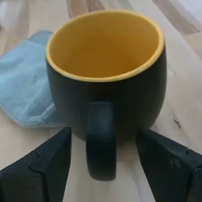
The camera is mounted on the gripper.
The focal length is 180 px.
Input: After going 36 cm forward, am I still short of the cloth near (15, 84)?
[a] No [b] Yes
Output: a
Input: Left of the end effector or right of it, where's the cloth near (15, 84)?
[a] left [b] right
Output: a
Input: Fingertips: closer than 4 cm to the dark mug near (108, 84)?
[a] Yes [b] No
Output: a
